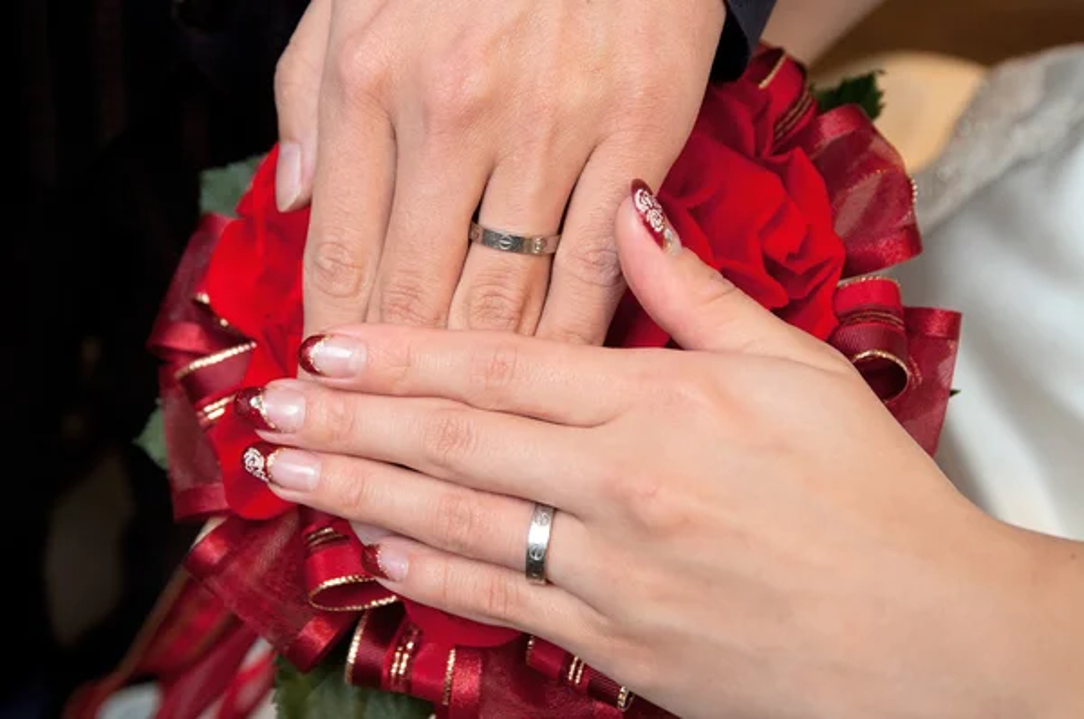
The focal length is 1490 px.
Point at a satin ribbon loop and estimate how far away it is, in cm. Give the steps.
Location: (864, 190)
Edge pixels: (833, 111), (893, 264)
Apparent size = sqrt((893 - 833)^2 + (264 - 111)^2) = 164 px
Actual size ≈ 4.1 cm
Depth = focal length * actual size / apparent size = 1490 * 4.1 / 164 = 37.2 cm
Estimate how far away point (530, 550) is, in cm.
32.3
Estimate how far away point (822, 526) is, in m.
0.309
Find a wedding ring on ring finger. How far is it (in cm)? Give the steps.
Location: (513, 241)
Edge pixels: (468, 235), (555, 248)
Apparent size = sqrt((555 - 468)^2 + (248 - 235)^2) = 88 px
Actual size ≈ 2.0 cm
Depth = focal length * actual size / apparent size = 1490 * 2.0 / 88 = 33.9 cm
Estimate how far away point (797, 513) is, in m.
0.310
